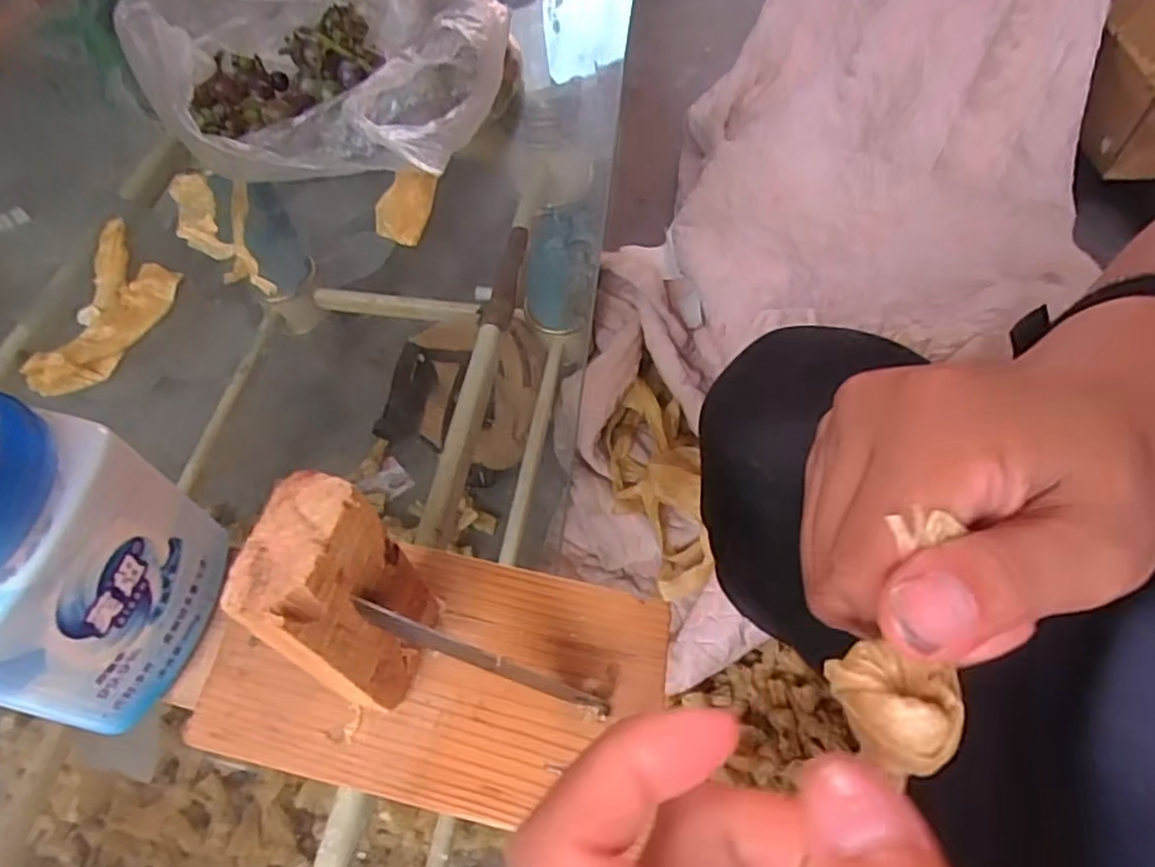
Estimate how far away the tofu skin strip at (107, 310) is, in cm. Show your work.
Edges: (125, 224), (28, 388)
Real span: about 10.6 cm
Apparent span = sqrt((125 - 28)^2 + (388 - 224)^2) = 191 px
Focal length: about 720 px
Depth = focal length * real span / apparent span = 720 * 10.6 / 191 = 40.0 cm
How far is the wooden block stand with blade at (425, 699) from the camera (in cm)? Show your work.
Edges: (224, 587), (662, 703)
Real span: about 14.0 cm
Apparent span = sqrt((662 - 224)^2 + (703 - 587)^2) = 453 px
Depth = focal length * real span / apparent span = 720 * 14.0 / 453 = 22.3 cm
